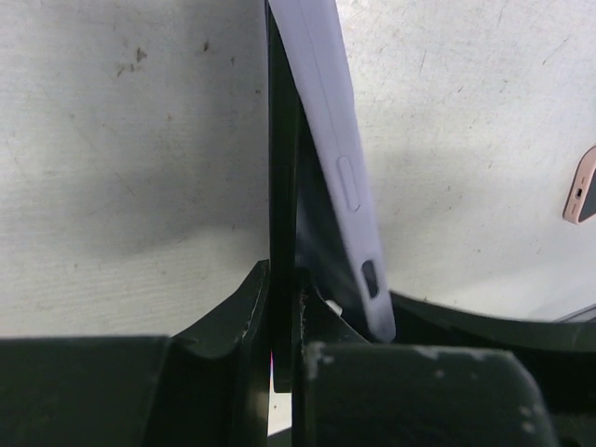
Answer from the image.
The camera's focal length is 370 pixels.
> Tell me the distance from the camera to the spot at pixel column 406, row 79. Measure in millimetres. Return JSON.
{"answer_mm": 183}
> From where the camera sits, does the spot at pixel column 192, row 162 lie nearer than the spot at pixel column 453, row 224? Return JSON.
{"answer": true}
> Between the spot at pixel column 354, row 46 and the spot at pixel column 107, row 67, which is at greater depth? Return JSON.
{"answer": "spot at pixel column 354, row 46"}
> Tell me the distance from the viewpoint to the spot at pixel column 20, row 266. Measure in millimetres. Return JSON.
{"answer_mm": 141}
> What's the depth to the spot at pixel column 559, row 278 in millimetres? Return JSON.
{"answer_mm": 417}
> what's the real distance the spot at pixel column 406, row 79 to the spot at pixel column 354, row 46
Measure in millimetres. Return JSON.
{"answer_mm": 37}
